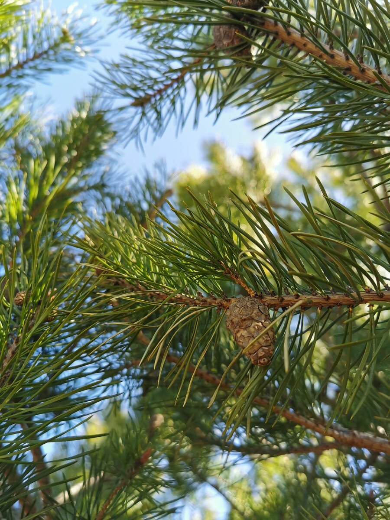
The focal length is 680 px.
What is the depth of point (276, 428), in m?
0.473
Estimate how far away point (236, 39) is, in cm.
41.3
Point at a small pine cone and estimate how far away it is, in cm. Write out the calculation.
Position in the image: (250, 328)
Opposite edges: (238, 298), (266, 364)
Size in pixels = sqrt((266 - 238)^2 + (364 - 298)^2) = 72 px
Real size: about 3.7 cm
Depth = focal length * real size / size in pixels = 680 * 3.7 / 72 = 34.9 cm
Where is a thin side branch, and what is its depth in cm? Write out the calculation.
Position in the image: (170, 83)
Opposite edges: (132, 106), (214, 47)
Size in pixels = sqrt((214 - 132)^2 + (106 - 47)^2) = 101 px
Real size: about 7.7 cm
Depth = focal length * real size / size in pixels = 680 * 7.7 / 101 = 51.8 cm
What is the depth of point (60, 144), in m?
0.615
